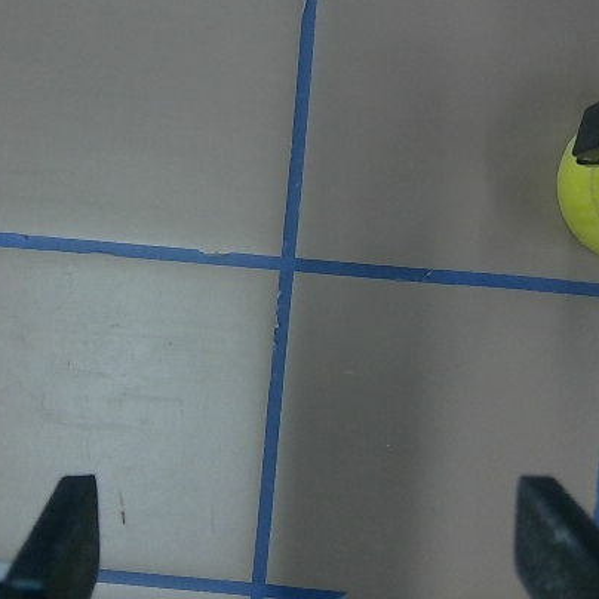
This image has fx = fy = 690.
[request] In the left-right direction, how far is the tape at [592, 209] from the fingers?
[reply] 20.9 centimetres right
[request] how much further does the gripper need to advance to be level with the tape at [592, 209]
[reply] about 29.6 centimetres
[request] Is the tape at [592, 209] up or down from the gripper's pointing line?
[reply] up
